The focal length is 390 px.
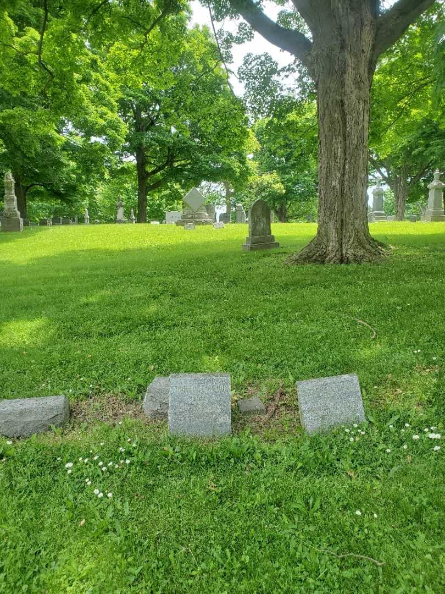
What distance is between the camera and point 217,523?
227cm

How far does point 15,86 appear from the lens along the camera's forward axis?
37.1ft

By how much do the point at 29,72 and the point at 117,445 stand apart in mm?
11707

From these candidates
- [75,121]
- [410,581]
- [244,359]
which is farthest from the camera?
[75,121]

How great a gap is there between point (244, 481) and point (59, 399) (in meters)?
1.80

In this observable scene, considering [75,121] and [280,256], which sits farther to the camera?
[75,121]

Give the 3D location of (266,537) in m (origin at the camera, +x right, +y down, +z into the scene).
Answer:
(0.24, 1.31, 2.15)

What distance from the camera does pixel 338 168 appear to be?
26.3 feet

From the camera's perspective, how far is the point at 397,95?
13.2m

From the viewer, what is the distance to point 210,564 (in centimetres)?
202

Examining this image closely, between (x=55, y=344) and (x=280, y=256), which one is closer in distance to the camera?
(x=55, y=344)

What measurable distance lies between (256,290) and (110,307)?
246 centimetres

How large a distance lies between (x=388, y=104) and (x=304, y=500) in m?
14.1

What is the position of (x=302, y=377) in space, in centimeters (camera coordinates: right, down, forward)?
(78, 78, 384)

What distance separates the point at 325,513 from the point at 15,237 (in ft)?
58.7

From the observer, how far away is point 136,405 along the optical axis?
3.66 m

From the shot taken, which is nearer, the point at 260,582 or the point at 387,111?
the point at 260,582

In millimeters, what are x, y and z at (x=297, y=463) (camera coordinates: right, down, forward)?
(515, 1145, 2705)

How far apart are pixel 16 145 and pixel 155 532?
2185 centimetres

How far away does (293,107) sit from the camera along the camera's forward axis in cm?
1178

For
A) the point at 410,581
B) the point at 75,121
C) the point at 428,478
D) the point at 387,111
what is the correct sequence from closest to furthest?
the point at 410,581
the point at 428,478
the point at 387,111
the point at 75,121

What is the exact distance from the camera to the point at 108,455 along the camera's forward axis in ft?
9.60

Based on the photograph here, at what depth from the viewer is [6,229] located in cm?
1961
